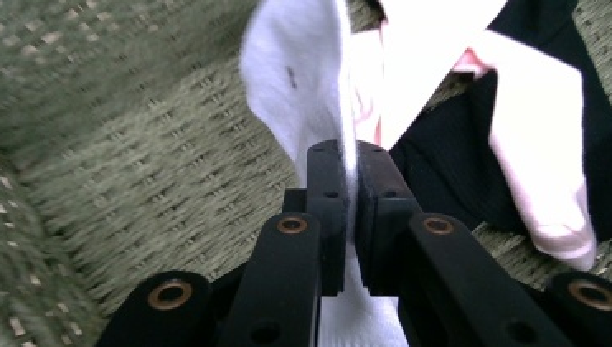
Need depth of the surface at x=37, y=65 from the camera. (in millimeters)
180 mm from the camera.
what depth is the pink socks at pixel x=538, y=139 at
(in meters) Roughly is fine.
Close to 0.18 m.
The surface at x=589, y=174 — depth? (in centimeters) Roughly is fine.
That's 21 cm.
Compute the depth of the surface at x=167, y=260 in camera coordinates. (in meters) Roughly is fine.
0.19 m.
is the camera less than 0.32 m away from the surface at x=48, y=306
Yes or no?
yes
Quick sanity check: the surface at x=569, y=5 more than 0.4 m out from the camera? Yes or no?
no
